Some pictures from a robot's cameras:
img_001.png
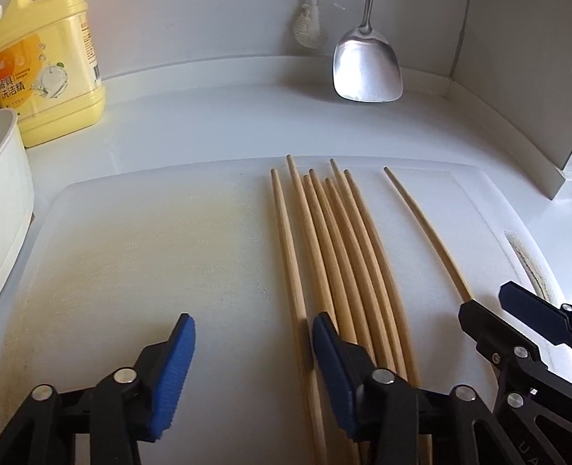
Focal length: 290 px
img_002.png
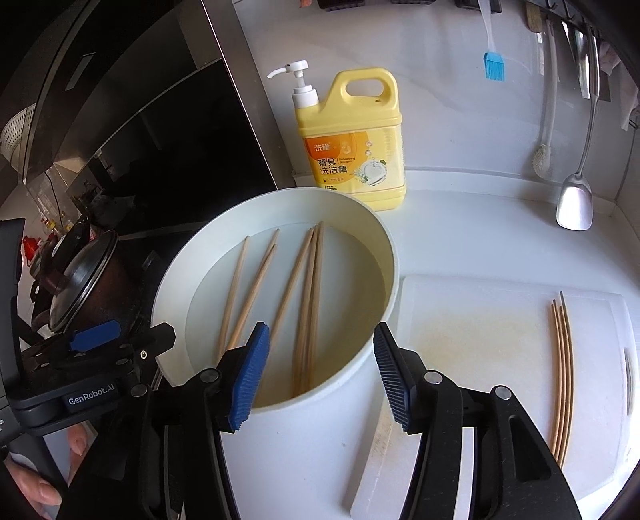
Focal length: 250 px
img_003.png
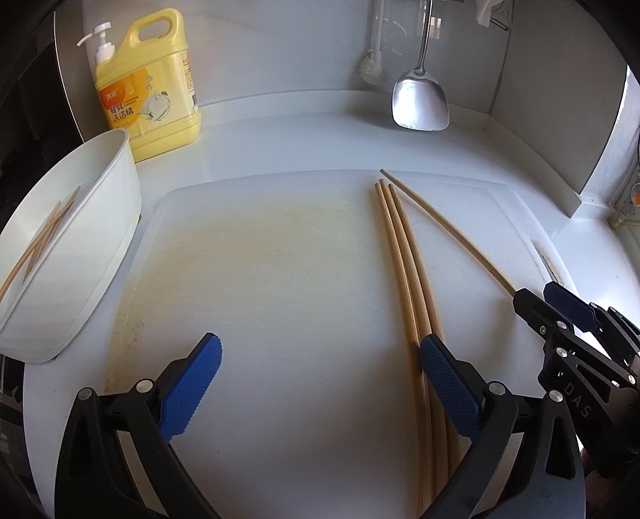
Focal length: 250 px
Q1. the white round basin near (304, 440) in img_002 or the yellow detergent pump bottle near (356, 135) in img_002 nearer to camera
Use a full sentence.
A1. Checking the white round basin near (304, 440) in img_002 against the yellow detergent pump bottle near (356, 135) in img_002, the one with less depth is the white round basin.

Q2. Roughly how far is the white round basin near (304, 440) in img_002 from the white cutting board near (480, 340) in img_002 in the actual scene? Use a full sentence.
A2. The actual distance between the white round basin near (304, 440) in img_002 and the white cutting board near (480, 340) in img_002 is close to 20.3 cm.

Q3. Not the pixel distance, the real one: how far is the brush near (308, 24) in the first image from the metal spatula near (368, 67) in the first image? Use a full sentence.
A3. In the real scene, the brush near (308, 24) in the first image and the metal spatula near (368, 67) in the first image are separated by 9.7 cm, point to point.

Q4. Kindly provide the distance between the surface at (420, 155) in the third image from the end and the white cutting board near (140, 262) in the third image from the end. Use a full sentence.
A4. The distance separating the surface at (420, 155) in the third image from the end and the white cutting board near (140, 262) in the third image from the end is roughly 26.3 cm.

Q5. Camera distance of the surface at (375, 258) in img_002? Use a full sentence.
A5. The surface at (375, 258) in img_002 is at a depth of 29.2 cm.

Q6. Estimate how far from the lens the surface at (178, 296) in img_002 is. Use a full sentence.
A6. Looking through the camera, the surface at (178, 296) in img_002 is about 29.8 cm away.

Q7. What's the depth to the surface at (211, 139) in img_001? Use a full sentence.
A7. The surface at (211, 139) in img_001 sits 24.9 cm from the camera.

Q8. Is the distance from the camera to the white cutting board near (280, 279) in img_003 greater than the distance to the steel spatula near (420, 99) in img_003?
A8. No.

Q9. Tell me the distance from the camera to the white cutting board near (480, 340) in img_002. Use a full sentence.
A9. The z-distance from the camera to the white cutting board near (480, 340) in img_002 is 20.7 cm.

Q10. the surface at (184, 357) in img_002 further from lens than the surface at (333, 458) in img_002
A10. Yes.

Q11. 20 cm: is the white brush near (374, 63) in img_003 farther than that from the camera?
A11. Yes.

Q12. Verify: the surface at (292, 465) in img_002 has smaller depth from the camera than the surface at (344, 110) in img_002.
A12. Yes.

